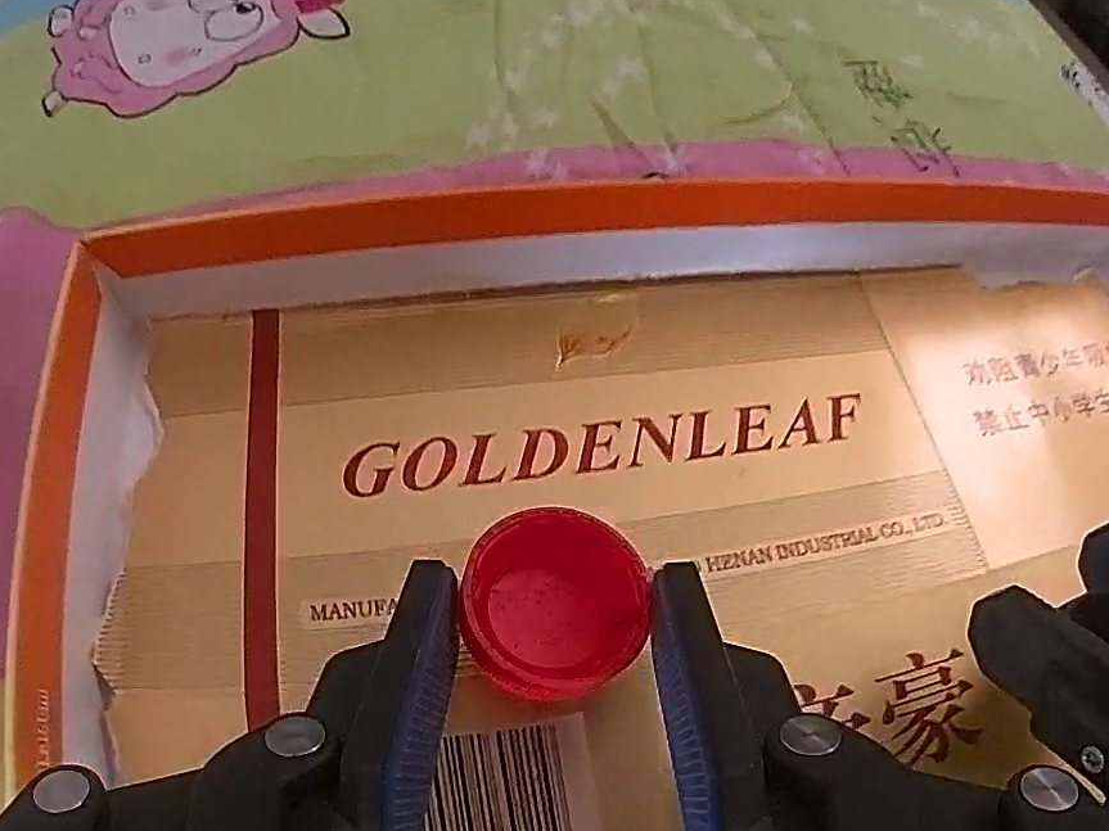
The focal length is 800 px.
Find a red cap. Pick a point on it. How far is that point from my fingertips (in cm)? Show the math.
Where the fingertips would meet: at (559, 586), depth ≈ 13.1 cm
Red cap: at (553, 621), depth ≈ 12.3 cm
Forward = object depth - fingertip depth = 12.3 - 13.1 = -0.8 cm
Right of the fingertips ≈ -0.1 cm
Down from the fingertips ≈ 0.4 cm
Distance = sqrt(forward^2 + right^2 + down^2) = sqrt((-0.8)^2 + (-0.1)^2 + 0.4^2) = 0.9 cm
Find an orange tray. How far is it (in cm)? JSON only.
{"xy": [576, 207], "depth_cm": 16.6}
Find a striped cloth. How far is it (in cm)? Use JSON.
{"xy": [576, 14], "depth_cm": 25.8}
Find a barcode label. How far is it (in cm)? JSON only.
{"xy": [505, 798], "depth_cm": 12.4}
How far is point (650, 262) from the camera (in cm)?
18.3
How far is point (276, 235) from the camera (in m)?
0.157
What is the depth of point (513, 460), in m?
0.161
